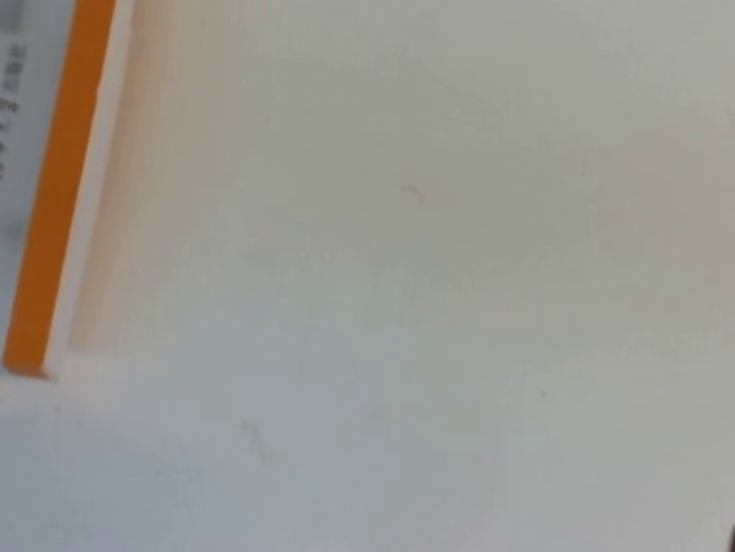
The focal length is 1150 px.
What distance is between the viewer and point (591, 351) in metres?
0.256

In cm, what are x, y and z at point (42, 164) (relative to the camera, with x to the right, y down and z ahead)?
(-6.7, -2.3, 23.7)

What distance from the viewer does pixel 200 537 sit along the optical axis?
24.0 centimetres

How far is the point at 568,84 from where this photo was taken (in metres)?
0.275

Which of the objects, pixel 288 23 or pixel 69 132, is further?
pixel 288 23

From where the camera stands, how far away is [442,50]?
0.276 metres

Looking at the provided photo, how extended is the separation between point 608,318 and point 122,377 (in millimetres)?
108

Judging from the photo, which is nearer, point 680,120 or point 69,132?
point 69,132

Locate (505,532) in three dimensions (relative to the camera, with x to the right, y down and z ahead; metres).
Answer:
(0.029, 0.054, 0.243)

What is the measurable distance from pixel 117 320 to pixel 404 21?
0.099 m

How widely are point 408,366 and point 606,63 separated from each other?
0.088m

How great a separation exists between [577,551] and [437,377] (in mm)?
47

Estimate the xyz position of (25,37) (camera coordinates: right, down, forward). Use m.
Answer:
(-0.072, -0.051, 0.245)

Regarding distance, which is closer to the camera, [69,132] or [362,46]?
[69,132]

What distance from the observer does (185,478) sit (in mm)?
244

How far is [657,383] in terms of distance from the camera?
0.254m

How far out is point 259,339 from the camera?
0.253 m

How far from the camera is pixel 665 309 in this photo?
25.9 centimetres

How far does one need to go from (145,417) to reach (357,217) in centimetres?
6.5

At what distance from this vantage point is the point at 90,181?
24.5 centimetres

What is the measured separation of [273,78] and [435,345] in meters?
0.074
